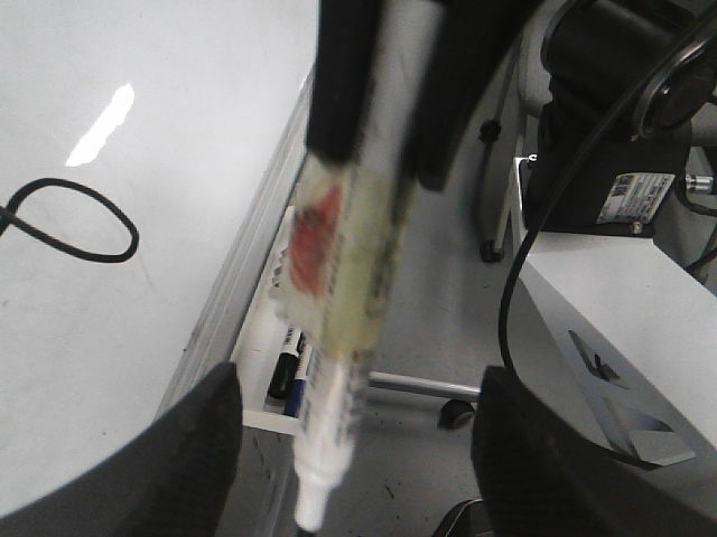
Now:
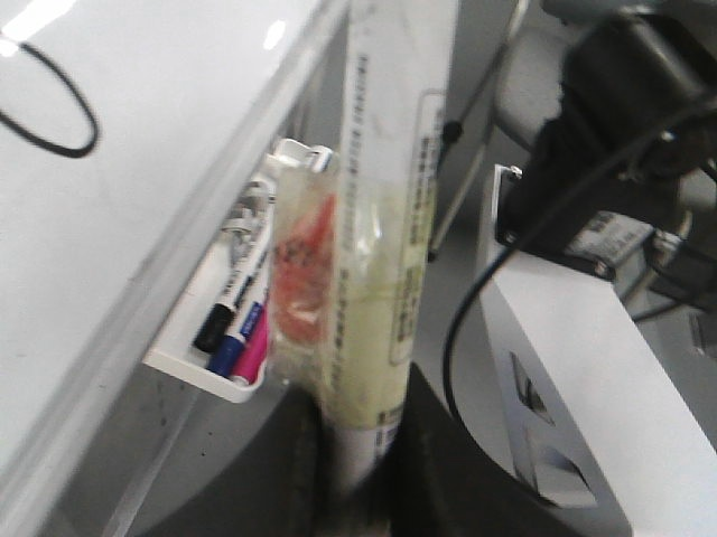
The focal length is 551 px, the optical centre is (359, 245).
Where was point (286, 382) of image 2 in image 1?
moved
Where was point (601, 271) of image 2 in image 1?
[638, 230]
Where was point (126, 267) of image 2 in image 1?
[183, 340]
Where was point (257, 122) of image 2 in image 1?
[268, 186]
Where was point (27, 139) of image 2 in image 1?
[81, 256]
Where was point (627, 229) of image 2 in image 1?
[651, 184]
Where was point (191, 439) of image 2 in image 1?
hidden
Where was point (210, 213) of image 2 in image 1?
[244, 275]
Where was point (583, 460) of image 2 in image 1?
[668, 415]
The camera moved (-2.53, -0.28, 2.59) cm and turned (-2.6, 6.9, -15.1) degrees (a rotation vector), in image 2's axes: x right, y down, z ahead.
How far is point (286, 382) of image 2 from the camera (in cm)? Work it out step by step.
Same point in image 1: it moved, so can't triangulate
Depth: about 11.4 cm
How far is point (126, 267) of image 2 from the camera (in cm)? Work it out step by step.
Same point in image 1: (183, 340)
Lens distortion: small
Without the rotation = (183, 340) rotated by (2.6, -6.9, 15.1) degrees = (92, 259)
Disparity in x = 92 - 126 = -34 px
Pixels from centre = 92 - 359 = -267 px
Depth = (focal length * move right - pixels from centre * move ahead) / disparity = (551 * (-2.53) - (-267) * 2.59) / (-34) = (-1394.03 - (-691.53)) / (-34) = -702.5 / (-34) = 20.7 cm
